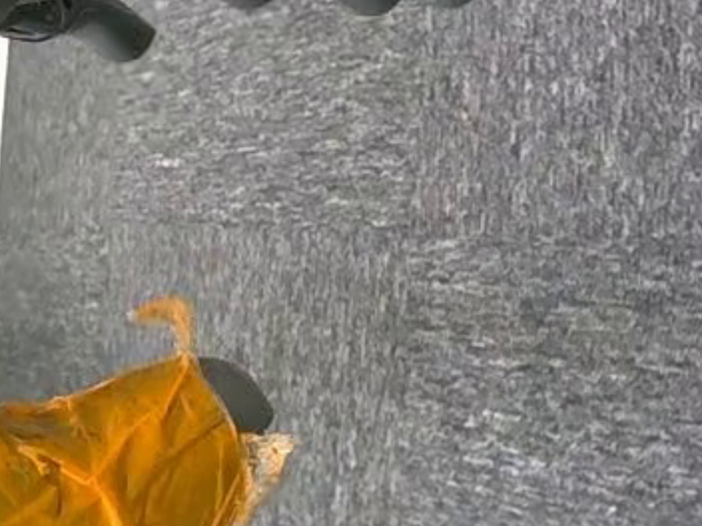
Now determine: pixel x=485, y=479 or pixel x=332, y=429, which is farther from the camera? pixel x=332, y=429
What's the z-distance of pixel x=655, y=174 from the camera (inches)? 24.2 inches
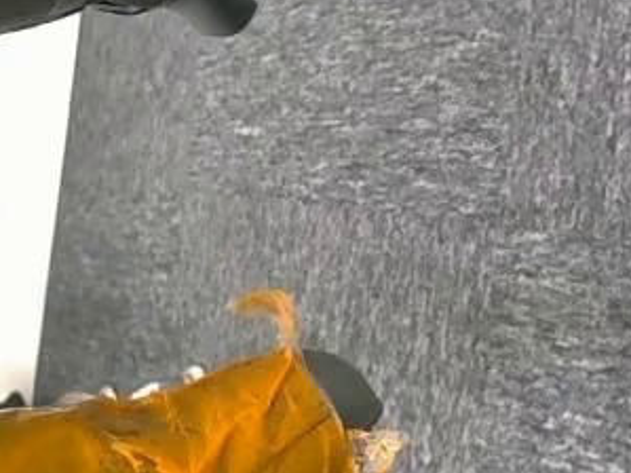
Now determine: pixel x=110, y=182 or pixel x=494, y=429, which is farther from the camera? pixel x=110, y=182
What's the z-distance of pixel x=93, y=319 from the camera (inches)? 50.1 inches
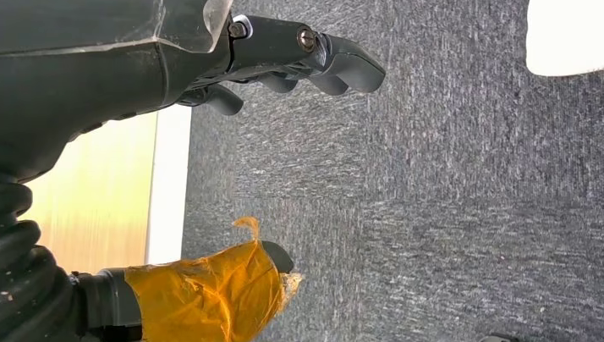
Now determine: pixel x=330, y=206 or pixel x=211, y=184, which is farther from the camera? pixel x=211, y=184
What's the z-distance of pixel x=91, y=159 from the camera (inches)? 45.2 inches
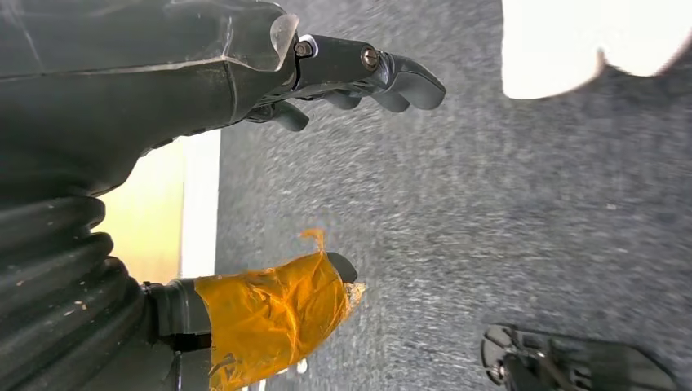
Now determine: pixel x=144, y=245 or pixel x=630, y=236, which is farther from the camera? pixel x=144, y=245
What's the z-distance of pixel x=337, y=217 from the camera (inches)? 34.6 inches
